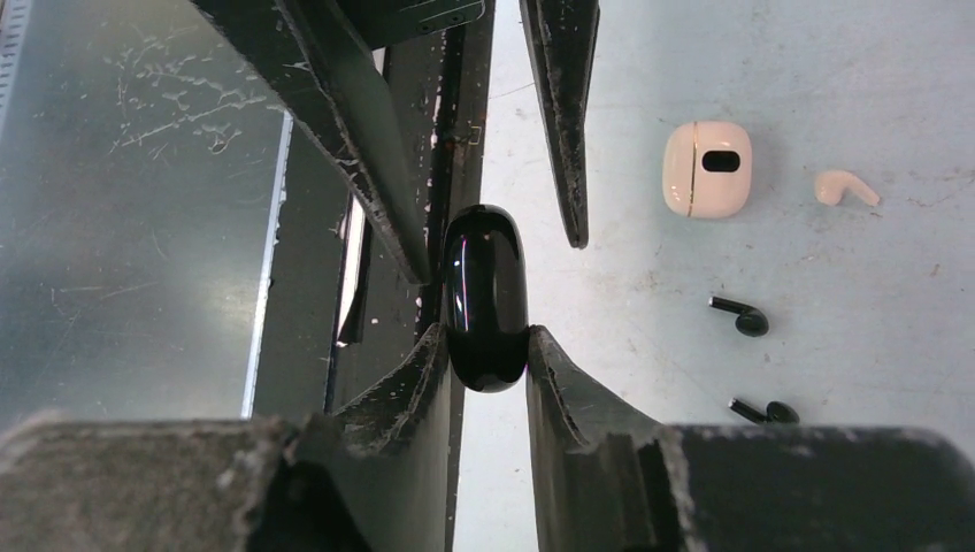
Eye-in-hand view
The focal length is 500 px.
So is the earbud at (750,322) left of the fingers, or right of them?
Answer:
Right
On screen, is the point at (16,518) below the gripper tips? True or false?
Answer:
True
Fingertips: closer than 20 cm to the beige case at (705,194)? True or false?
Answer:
True
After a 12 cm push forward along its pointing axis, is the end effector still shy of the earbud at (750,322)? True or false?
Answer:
False
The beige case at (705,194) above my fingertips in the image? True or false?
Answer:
True
